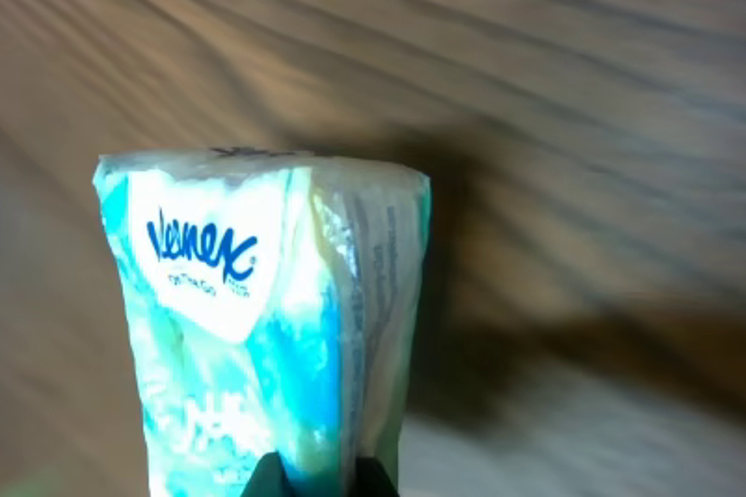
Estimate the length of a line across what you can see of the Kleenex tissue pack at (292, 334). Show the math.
Real span ≈ 4.9 cm
Endpoints: (134, 360), (413, 315)
Span in pixels = √((413 − 134)² + (360 − 315)²) = 283 px
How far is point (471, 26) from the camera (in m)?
0.100
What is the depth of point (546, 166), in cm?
9.8
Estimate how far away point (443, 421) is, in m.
0.123
